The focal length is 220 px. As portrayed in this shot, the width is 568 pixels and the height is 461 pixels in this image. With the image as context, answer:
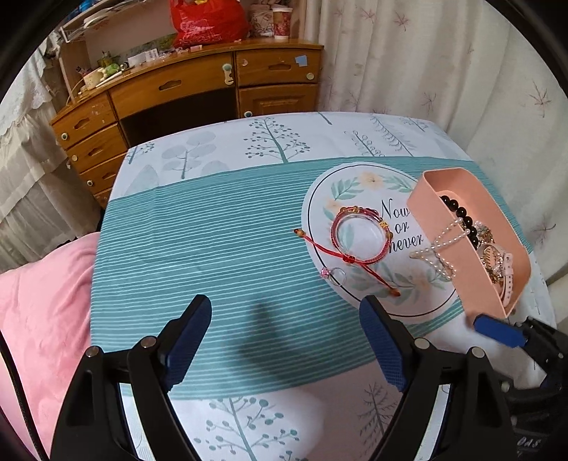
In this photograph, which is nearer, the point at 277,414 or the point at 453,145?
the point at 277,414

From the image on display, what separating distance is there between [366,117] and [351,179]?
0.665 feet

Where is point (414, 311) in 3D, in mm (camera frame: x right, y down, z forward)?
(118, 64, 163)

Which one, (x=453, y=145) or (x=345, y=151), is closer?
(x=345, y=151)

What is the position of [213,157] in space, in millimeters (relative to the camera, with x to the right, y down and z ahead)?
(-90, -108, 260)

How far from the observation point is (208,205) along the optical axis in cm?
21.8

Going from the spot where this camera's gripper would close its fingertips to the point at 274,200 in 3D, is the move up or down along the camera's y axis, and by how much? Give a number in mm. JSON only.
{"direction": "up", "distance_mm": 76}

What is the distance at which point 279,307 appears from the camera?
6.53 inches

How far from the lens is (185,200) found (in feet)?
0.724

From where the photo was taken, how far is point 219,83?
632 mm

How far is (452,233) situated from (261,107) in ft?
2.790

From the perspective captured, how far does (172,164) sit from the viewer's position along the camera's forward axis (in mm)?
255

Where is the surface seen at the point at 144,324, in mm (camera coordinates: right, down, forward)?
(-119, 72, 151)

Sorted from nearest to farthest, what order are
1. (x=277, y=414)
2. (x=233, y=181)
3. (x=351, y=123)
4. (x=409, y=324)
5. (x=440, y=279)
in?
(x=277, y=414)
(x=409, y=324)
(x=440, y=279)
(x=233, y=181)
(x=351, y=123)

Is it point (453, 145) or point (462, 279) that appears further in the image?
point (453, 145)

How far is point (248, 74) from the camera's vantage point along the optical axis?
63.4cm

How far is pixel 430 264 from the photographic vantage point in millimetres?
188

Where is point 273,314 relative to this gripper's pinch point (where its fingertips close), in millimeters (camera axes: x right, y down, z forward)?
(-7, 22, 33)

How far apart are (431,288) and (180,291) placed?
0.764ft

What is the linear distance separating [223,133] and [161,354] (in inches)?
12.22

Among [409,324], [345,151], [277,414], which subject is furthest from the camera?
[345,151]

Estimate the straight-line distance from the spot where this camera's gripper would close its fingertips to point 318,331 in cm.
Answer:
5.2

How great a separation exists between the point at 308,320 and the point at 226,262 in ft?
0.277

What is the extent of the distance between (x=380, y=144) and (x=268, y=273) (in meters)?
0.267

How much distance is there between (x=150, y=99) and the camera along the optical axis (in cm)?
58.0

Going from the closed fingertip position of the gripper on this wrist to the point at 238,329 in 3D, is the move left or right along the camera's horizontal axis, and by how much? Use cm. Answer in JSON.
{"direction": "left", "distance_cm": 3.3}

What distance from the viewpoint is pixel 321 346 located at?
15.0cm
